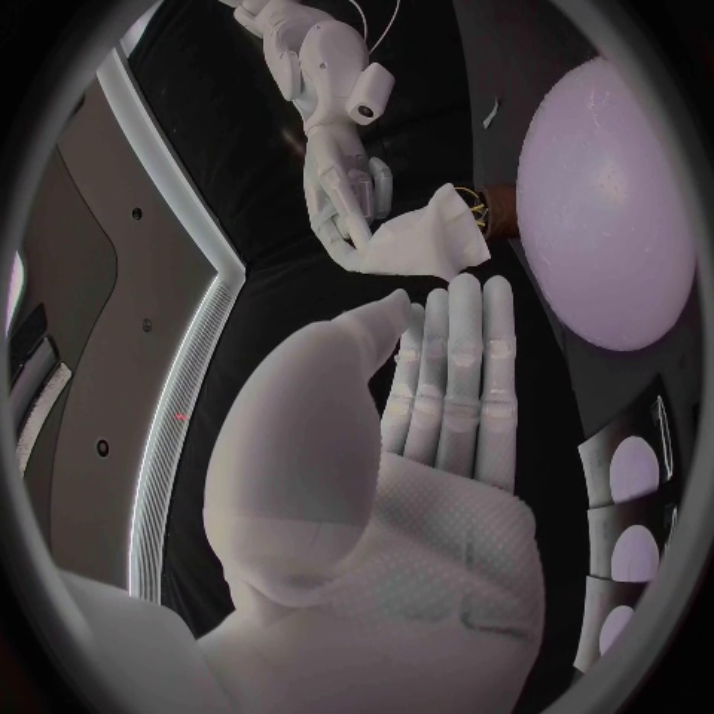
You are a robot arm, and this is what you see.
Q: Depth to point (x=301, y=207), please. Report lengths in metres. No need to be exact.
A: Approximately 1.16 metres.
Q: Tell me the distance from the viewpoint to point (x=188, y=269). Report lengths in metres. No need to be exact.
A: About 1.05 metres.
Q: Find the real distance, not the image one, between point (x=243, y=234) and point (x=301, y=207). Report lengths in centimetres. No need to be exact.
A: ~57 centimetres
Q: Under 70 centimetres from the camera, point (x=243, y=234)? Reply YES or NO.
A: NO
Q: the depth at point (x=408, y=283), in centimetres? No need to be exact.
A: Depth: 80 centimetres.
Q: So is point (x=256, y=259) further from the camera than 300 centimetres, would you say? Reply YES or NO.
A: NO
